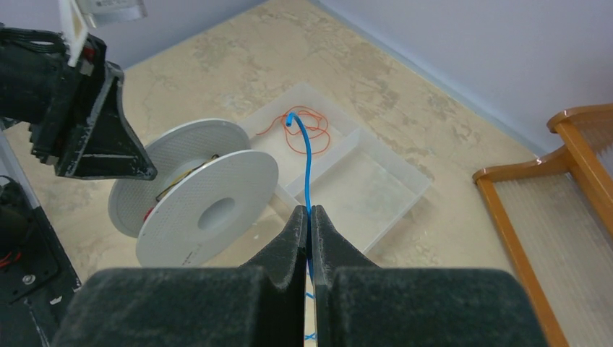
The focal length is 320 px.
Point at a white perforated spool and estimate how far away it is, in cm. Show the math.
Position in the image: (205, 137)
Endpoints: (109, 216), (229, 122)
Span in pixels = √((229 - 109)² + (216 - 122)²) = 152 px
True span ≈ 17.1 cm
Depth = focal length × true span / span in pixels = 320 × 17.1 / 152 = 36.0 cm
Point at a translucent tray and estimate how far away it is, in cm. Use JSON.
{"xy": [369, 186], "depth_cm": 52.7}
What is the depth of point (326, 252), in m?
0.087
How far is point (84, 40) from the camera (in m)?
0.223
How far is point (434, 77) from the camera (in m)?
0.656
